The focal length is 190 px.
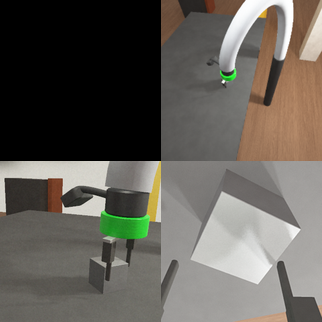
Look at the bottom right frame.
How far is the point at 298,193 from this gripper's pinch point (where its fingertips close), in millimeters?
85

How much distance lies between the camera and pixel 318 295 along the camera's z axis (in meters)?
0.24

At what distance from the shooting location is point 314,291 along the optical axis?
0.23 m

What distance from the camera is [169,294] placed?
0.23 m

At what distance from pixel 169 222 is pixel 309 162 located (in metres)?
0.13

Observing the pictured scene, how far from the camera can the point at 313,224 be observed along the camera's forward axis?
18.4cm

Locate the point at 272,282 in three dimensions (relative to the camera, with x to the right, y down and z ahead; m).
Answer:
(0.036, 0.047, 0.224)

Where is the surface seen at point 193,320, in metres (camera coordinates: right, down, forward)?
(-0.066, 0.108, 0.262)

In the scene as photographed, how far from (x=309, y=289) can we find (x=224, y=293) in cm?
10.2

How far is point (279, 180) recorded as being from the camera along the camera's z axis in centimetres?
16.0

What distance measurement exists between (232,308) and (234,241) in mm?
151

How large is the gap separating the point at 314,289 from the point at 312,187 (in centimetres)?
12.8

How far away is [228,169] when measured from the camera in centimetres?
15.4

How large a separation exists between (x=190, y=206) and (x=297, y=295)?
0.537 ft

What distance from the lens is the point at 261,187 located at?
0.519 feet

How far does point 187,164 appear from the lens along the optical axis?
15.2 centimetres

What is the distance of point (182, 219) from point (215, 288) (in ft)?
0.31

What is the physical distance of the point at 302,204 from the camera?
17.2 cm

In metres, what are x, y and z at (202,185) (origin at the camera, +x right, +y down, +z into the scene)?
(-0.033, -0.047, 0.161)
